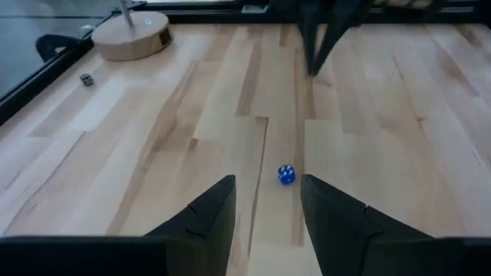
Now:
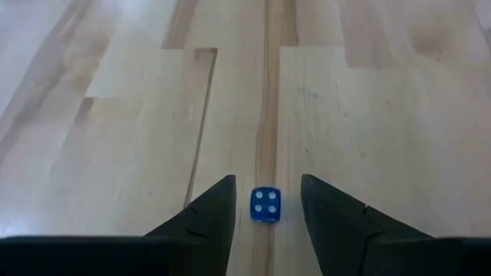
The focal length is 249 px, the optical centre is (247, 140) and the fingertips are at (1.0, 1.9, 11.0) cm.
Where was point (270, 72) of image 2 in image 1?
[299, 133]
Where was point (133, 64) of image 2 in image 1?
[219, 122]
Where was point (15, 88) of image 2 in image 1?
[150, 130]
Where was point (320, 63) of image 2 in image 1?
[327, 130]
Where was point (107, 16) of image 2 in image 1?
[200, 93]
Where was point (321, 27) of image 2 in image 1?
[328, 110]
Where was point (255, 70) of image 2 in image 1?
[291, 131]
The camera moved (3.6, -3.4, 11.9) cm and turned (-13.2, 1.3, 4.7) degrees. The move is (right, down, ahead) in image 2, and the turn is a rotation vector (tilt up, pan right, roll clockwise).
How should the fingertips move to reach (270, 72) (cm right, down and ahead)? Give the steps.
Match in image 1: (299, 133)
Lens distortion: small
Corrected for the turn = (299, 133) rotated by (13.2, -1.3, -4.7) degrees = (292, 70)
Shift in x = 292 - 270 = 22 px
Pixels from centre = 292 - 247 = 45 px
Depth = (focal length * move right - pixels from centre * move ahead) / shift = (249 * 3.6 - 45 * 11.9) / 22 = (896.4 - 535.5) / 22 = 360.9 / 22 = 16.4 cm
Right of the camera = (x - centre x) * depth / focal length = (270 - 247) * 16.4 / 249 = 1.5 cm
Down from the camera = (y - centre y) * depth / focal length = (72 - 140) * 16.4 / 249 = -4.5 cm
Offset = (right, down, depth) - fingertips = (1.5, -4.5, 16.4) - (1.0, 1.9, 11.0) = (0.5, -6.4, 5.4) cm
Would closing now pinch that exact spot? no
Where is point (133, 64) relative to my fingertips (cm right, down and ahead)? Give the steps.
Match in image 1: (219, 122)
Lens distortion: small
Corrected for the turn = (219, 122) rotated by (13.2, -1.3, -4.7) degrees = (208, 65)
Shift in x = 208 - 133 = 75 px
Pixels from centre = 208 - 247 = -39 px
Depth = (focal length * move right - pixels from centre * move ahead) / shift = (249 * 3.6 - (-39) * 11.9) / 75 = (896.4 - (-464.1)) / 75 = 1360.5 / 75 = 18.1 cm
Right of the camera = (x - centre x) * depth / focal length = (133 - 247) * 18.1 / 249 = -8.3 cm
Down from the camera = (y - centre y) * depth / focal length = (64 - 140) * 18.1 / 249 = -5.5 cm
Offset = (right, down, depth) - fingertips = (-8.3, -5.5, 18.1) - (1.0, 1.9, 11.0) = (-9.3, -7.4, 7.1) cm
Would closing now pinch that exact spot? no
